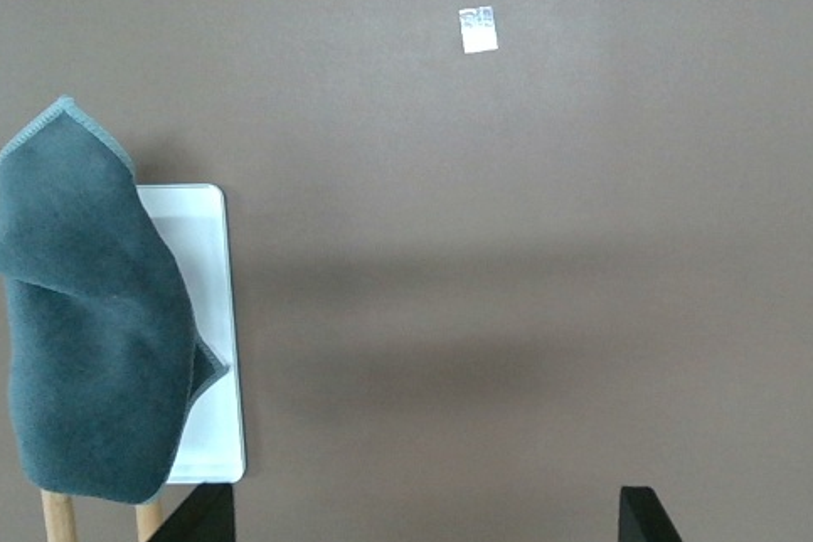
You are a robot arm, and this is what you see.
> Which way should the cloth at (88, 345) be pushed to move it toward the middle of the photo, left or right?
right
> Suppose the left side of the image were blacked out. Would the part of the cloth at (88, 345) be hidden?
yes
